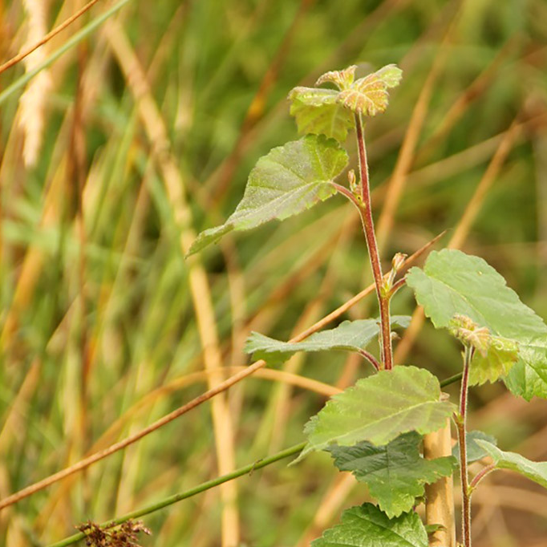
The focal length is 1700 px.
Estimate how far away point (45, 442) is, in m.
0.968
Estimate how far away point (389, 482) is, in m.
0.593
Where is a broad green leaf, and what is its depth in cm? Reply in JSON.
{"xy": [320, 340], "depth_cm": 62.3}
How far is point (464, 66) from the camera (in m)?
1.627
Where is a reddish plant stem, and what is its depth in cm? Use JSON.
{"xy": [372, 249], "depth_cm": 59.5}
